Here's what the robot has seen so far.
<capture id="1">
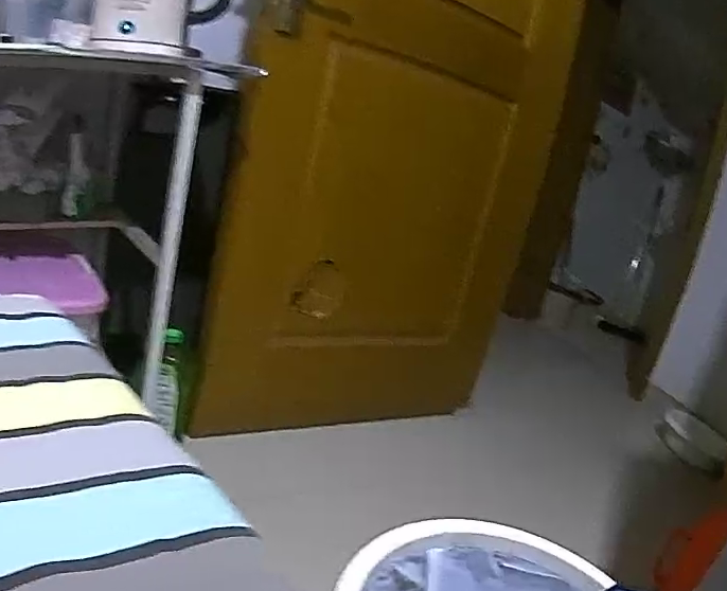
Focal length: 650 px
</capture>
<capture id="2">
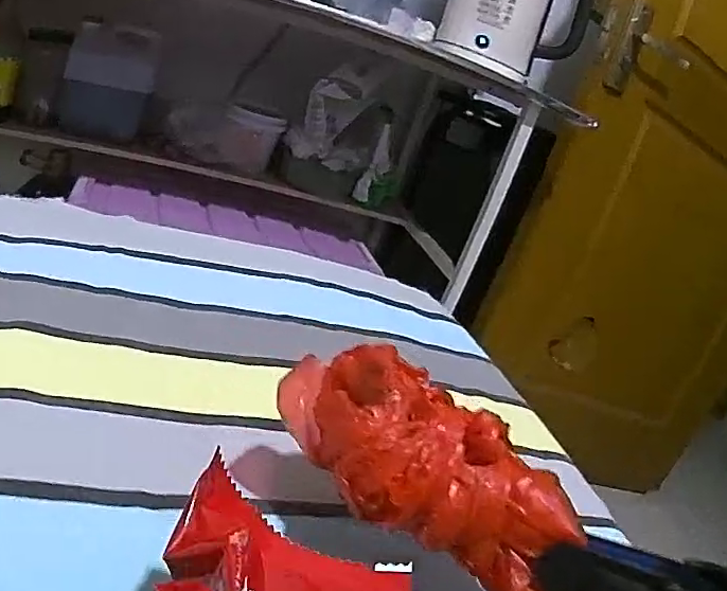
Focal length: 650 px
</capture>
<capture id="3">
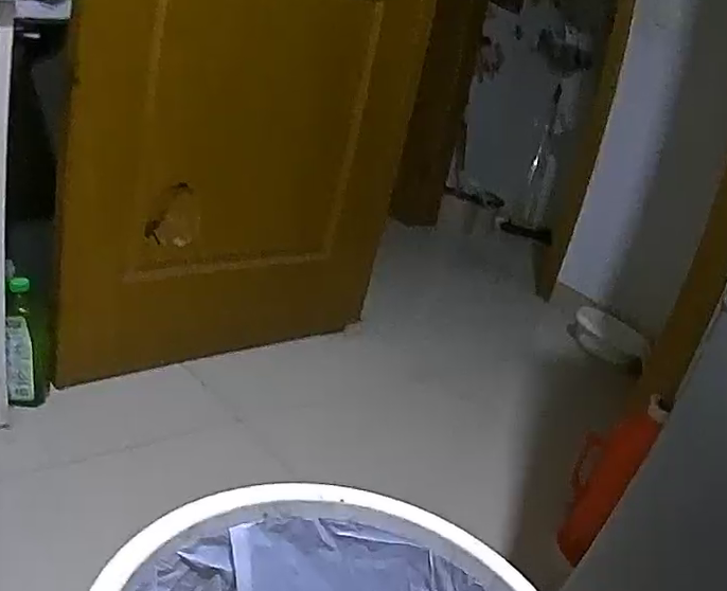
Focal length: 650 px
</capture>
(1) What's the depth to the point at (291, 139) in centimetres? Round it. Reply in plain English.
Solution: It's about 131 cm away.
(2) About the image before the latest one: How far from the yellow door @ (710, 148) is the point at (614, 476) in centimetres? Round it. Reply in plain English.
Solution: roughly 84 cm
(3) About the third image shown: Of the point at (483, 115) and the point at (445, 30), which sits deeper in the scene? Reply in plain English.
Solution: The point at (483, 115) is deeper.
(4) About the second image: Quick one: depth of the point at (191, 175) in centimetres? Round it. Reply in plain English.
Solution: Maybe 124 cm.
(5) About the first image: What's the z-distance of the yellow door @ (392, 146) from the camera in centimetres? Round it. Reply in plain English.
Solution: The depth is 130 cm.
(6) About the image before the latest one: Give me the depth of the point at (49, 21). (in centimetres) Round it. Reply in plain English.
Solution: The depth is 103 cm.
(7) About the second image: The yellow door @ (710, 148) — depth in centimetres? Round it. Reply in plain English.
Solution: Maybe 118 cm.
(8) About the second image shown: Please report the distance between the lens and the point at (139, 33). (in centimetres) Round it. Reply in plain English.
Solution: Roughly 106 cm.
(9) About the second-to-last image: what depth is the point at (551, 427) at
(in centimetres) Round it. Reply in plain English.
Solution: 139 cm.
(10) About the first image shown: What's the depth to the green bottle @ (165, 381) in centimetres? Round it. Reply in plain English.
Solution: Close to 114 cm.
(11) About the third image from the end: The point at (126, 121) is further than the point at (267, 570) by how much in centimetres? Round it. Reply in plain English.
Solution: Estimated 101 cm.
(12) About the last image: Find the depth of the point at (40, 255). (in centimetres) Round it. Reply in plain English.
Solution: Around 107 cm.
